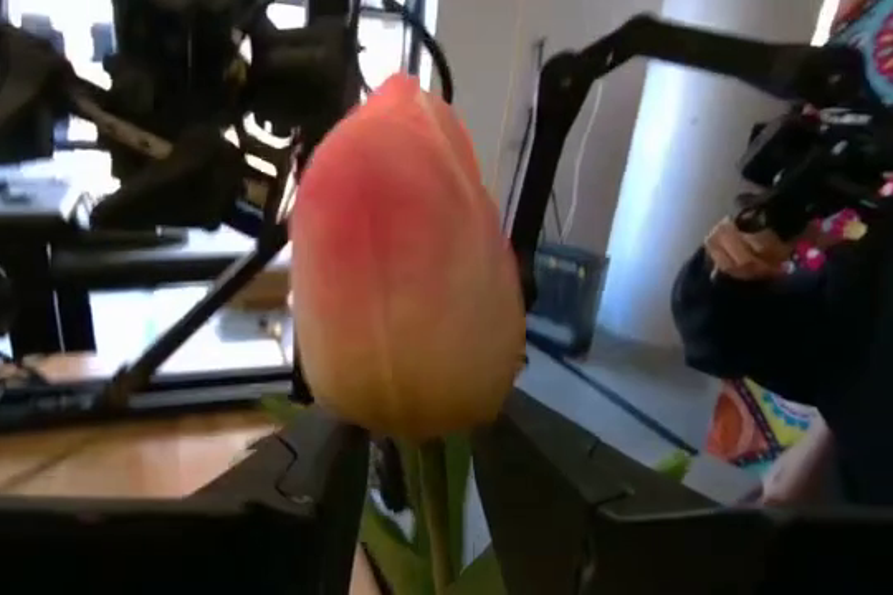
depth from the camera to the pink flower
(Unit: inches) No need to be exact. 3
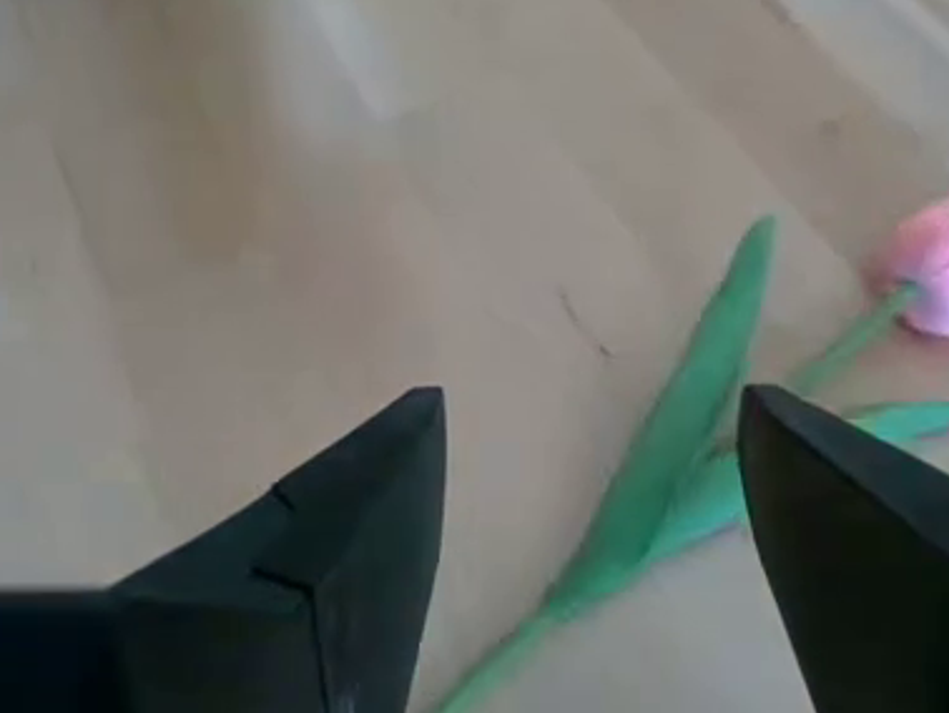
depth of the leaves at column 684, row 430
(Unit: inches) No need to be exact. 8
